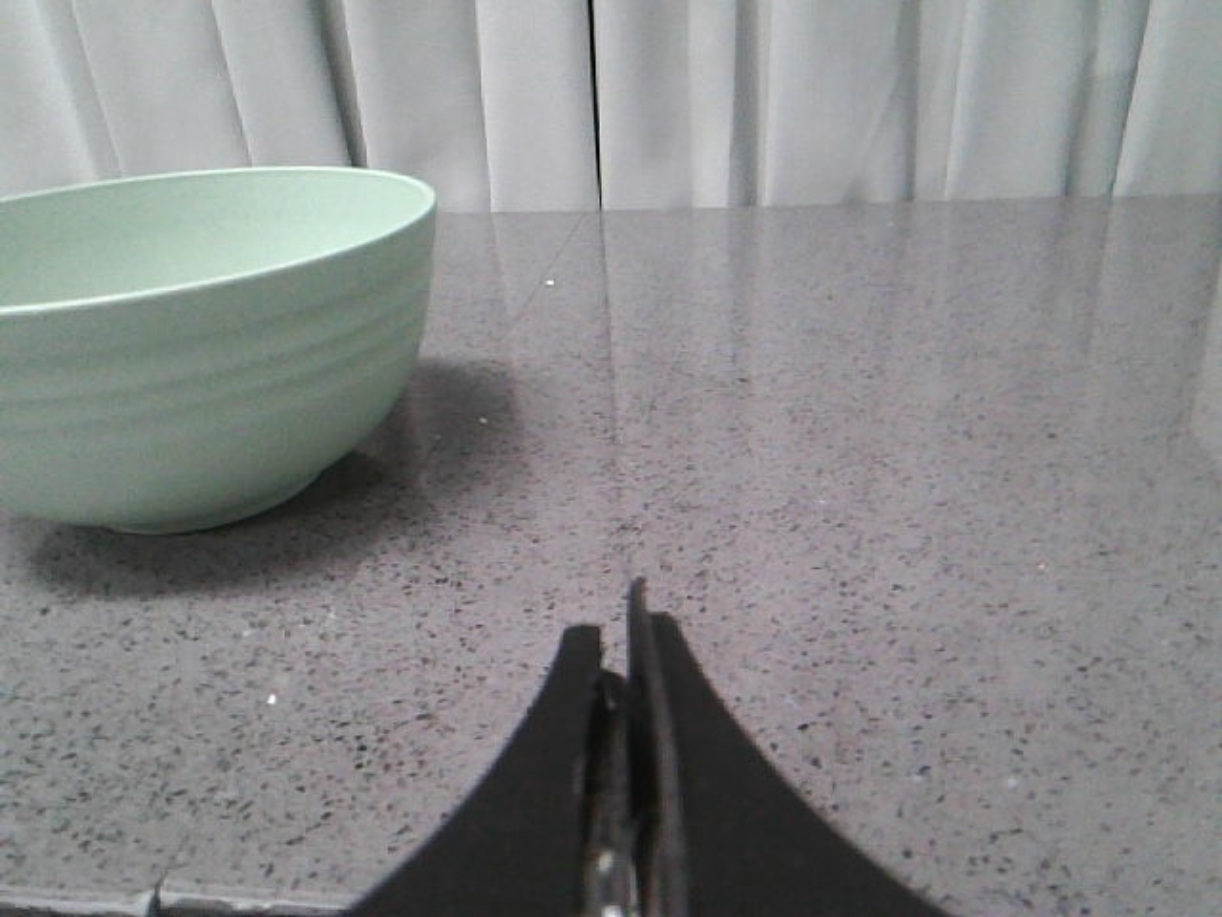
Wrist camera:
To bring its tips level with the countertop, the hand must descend 8.2 cm.
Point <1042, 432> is 0.0 cm above the countertop.
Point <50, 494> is 3.8 cm above the countertop.
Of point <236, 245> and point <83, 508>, point <236, 245> is higher.
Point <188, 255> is 6.4 cm above the countertop.
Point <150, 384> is 7.2 cm above the countertop.
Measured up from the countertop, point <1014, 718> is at 0.0 cm.
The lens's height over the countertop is 16.1 cm.
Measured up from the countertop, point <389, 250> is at 9.2 cm.
